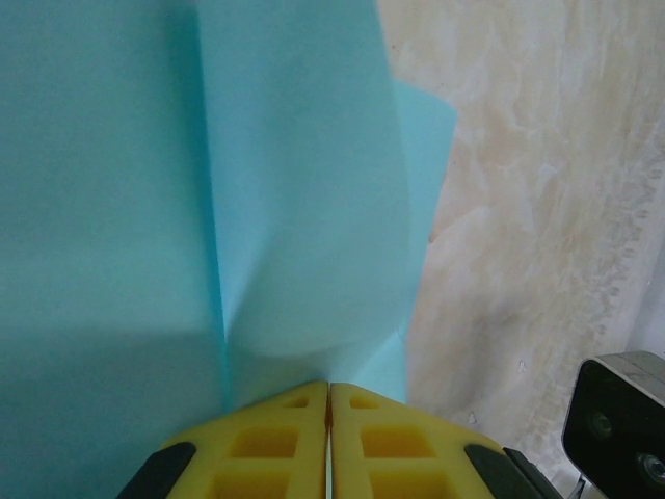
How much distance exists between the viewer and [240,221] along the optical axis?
0.067m

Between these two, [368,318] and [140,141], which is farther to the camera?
[368,318]

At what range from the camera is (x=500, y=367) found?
0.611 ft

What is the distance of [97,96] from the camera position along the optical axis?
50 mm

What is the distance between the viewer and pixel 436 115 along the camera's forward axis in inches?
3.94

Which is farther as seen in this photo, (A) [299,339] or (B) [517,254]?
(B) [517,254]

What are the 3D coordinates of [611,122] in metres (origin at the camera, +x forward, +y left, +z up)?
(0.210, -0.148, 0.068)

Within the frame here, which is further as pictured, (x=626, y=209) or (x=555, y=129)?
(x=626, y=209)

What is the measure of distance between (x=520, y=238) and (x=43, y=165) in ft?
0.520

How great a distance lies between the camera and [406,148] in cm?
9.2

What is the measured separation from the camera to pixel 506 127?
128mm

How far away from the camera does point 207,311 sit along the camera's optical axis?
0.222ft

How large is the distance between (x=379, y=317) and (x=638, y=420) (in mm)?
87

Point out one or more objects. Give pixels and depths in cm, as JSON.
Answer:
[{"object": "turquoise paper", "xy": [125, 208], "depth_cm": 5.5}]

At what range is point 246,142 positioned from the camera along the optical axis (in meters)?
0.064

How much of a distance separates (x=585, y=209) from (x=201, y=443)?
0.229 metres

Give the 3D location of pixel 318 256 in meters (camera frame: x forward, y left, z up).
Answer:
(0.080, 0.001, -0.001)

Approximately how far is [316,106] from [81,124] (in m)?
0.037
